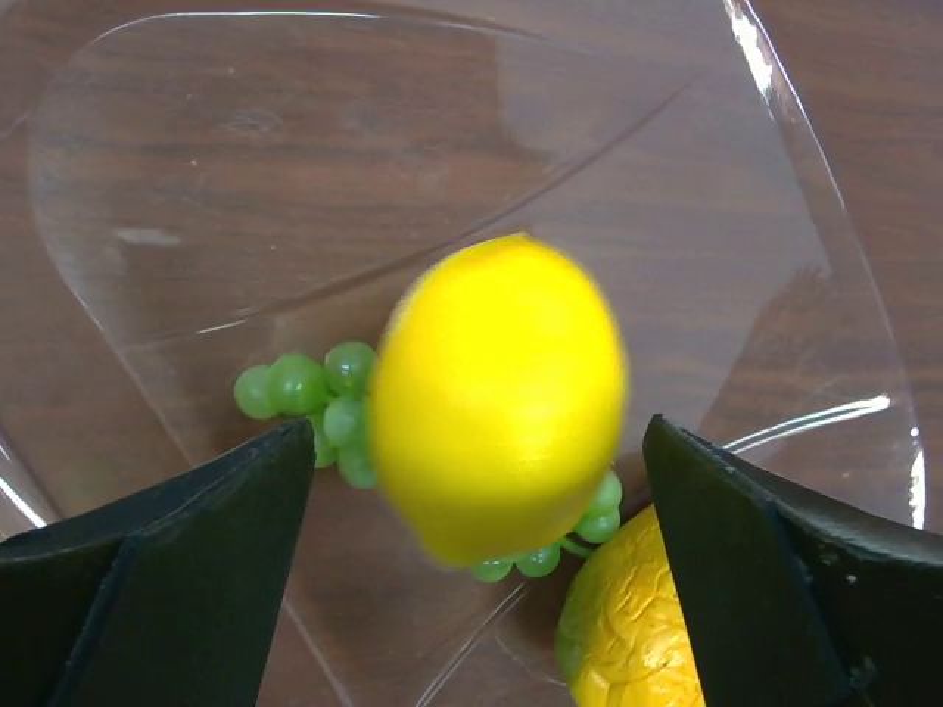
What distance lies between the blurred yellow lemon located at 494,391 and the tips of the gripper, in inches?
0.7 inches

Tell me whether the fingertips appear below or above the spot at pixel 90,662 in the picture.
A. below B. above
B.

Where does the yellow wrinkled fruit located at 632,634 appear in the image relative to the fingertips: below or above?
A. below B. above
A.

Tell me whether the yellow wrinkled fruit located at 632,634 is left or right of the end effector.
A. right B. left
A.

